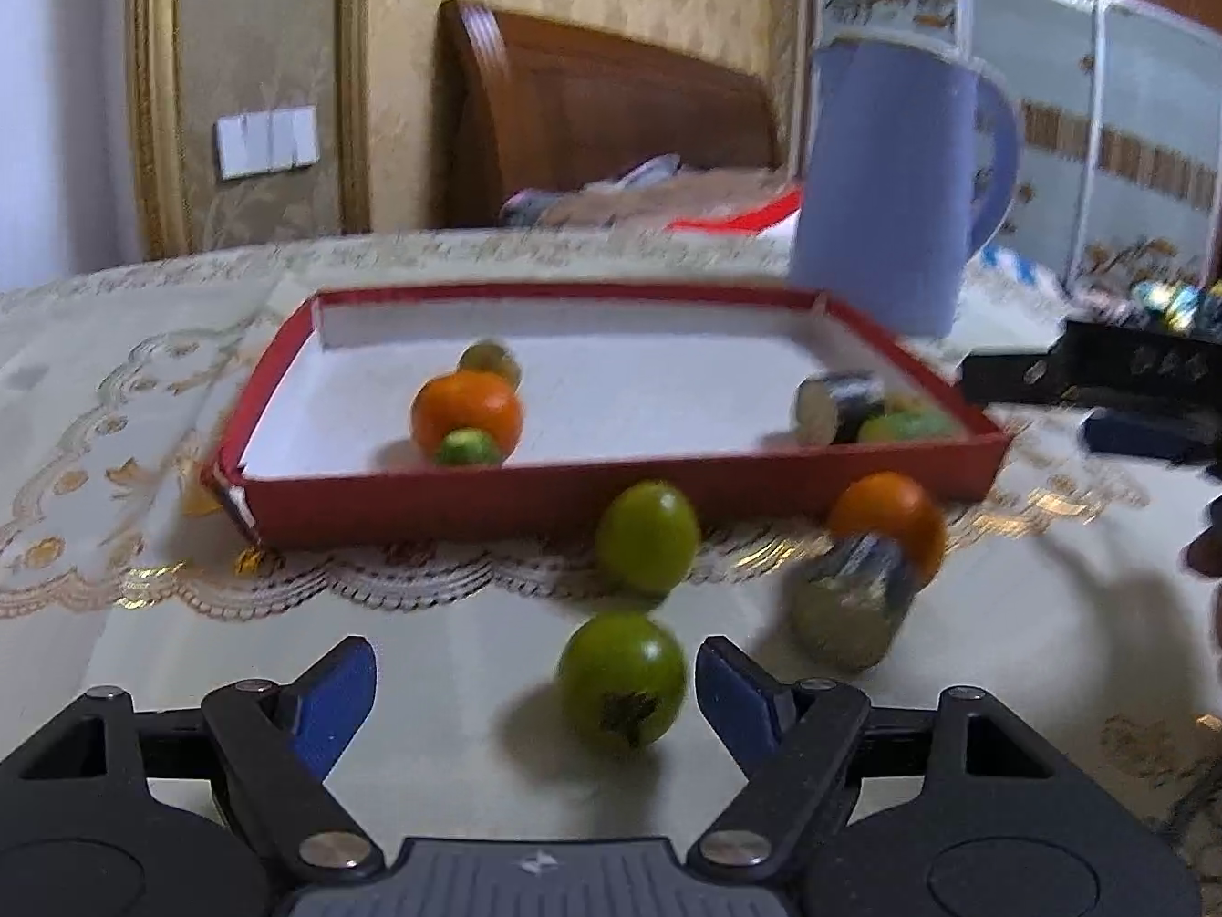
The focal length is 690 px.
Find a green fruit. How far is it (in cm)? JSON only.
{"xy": [647, 538], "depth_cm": 20.1}
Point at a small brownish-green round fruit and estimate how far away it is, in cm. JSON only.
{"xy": [500, 353], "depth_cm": 31.1}
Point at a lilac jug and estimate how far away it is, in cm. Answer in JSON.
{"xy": [890, 225], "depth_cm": 42.8}
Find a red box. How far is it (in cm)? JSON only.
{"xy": [672, 381], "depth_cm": 34.5}
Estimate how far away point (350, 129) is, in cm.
97.0
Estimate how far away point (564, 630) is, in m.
0.200
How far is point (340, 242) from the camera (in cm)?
62.0
